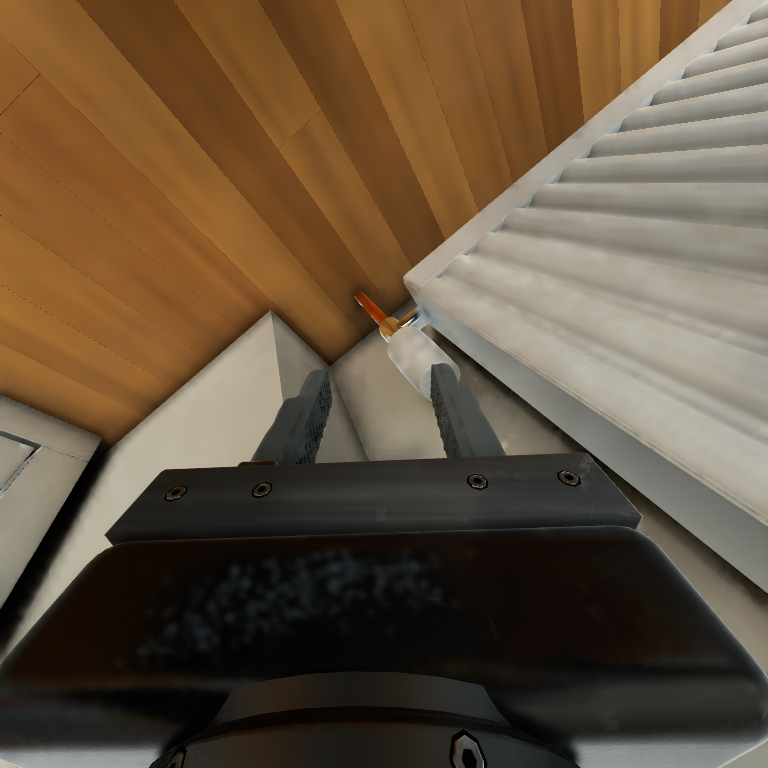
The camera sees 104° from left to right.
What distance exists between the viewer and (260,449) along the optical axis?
0.339ft

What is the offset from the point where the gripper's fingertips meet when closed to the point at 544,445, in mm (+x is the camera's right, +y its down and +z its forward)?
(131, 50, 76)

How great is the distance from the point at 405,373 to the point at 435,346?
1.43 inches

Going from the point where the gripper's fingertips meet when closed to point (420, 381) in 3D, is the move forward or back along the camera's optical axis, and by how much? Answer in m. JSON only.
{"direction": "forward", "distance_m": 0.085}

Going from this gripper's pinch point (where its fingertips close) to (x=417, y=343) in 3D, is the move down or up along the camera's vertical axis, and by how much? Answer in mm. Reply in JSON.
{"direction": "up", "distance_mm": 36}

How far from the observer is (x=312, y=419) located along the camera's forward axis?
0.125 m

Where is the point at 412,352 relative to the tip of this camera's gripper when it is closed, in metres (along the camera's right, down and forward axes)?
(0.027, -0.028, 0.104)

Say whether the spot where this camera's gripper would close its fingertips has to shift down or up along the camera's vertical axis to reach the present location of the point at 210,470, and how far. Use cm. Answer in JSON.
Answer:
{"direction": "down", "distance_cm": 2.3}

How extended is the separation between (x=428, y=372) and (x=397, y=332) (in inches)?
2.80

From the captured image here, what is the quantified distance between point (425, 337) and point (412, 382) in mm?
49

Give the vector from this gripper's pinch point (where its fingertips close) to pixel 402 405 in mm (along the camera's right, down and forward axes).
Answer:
(24, 26, 190)

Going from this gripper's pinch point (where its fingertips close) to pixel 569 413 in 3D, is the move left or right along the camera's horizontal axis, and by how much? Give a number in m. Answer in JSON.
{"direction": "right", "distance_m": 0.110}

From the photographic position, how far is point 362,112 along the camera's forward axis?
13.51 inches

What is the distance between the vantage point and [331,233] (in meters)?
0.398

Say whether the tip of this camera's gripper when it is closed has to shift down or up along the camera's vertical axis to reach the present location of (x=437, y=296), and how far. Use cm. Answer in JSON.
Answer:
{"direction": "up", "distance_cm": 7.7}

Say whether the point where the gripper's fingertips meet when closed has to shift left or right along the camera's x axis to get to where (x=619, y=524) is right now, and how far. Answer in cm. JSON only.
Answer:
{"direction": "right", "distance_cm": 4.9}

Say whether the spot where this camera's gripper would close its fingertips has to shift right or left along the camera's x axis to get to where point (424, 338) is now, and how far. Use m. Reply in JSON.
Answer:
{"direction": "right", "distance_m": 0.040}

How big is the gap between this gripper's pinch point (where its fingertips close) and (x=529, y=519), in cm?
11.2

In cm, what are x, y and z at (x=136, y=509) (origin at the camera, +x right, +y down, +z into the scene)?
(-5.6, 2.8, 6.8)

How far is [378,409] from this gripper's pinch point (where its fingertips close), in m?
0.212
